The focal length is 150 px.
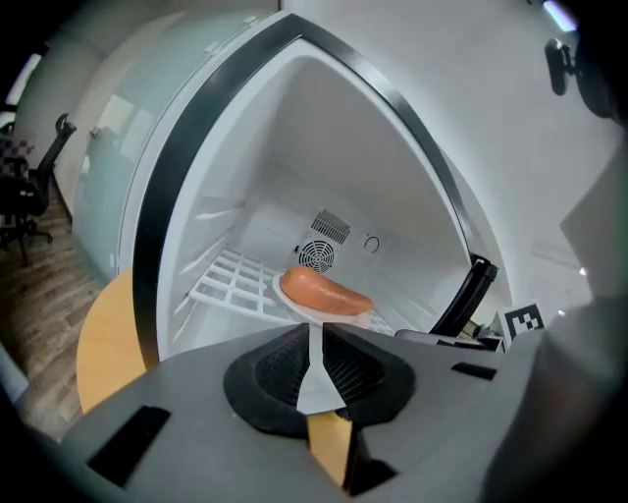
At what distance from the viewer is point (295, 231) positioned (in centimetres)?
29.6

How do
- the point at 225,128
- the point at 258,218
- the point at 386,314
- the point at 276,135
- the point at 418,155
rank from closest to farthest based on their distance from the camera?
1. the point at 225,128
2. the point at 418,155
3. the point at 276,135
4. the point at 258,218
5. the point at 386,314

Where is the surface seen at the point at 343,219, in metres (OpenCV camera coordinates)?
(0.064, -0.067, 0.319)

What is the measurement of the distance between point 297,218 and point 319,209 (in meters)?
0.048

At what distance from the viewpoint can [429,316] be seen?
0.747 ft

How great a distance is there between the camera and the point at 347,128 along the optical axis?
9.7cm

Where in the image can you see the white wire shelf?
[231, 281]

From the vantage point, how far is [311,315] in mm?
172

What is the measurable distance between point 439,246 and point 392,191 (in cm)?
15.3

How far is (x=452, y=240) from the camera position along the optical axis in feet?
0.546

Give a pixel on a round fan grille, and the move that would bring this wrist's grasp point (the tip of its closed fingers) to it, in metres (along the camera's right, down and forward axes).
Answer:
[316,256], offset (-0.004, -0.039, 0.207)

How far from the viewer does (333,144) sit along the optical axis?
0.425ft

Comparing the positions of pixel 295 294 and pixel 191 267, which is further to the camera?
pixel 295 294

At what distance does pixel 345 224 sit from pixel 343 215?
2.1cm

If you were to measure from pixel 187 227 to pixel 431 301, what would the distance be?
361 mm

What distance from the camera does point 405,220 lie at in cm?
22.0

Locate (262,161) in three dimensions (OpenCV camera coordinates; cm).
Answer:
(-6.9, -11.7, 17.3)

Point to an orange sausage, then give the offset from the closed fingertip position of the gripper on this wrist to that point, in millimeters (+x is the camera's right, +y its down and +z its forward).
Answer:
[324, 292], offset (4, -1, 71)

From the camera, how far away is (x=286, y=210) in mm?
277

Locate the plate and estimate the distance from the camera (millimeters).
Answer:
(316,313), 178 millimeters

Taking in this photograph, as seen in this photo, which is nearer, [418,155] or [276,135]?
[418,155]
